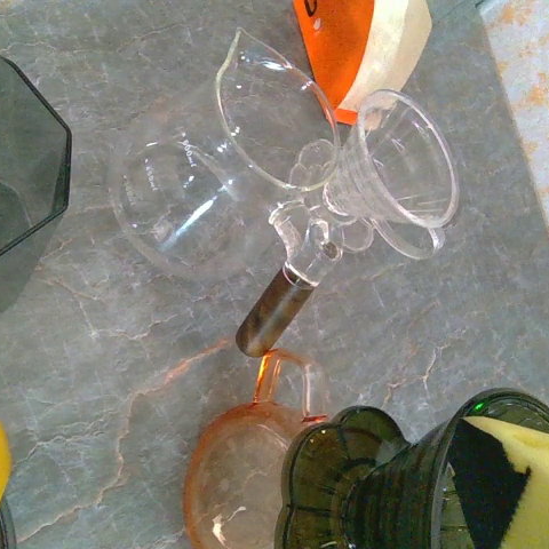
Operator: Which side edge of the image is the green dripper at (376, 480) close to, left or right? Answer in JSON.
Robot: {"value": "right"}
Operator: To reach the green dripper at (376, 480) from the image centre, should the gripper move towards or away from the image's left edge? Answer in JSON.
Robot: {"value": "away from"}
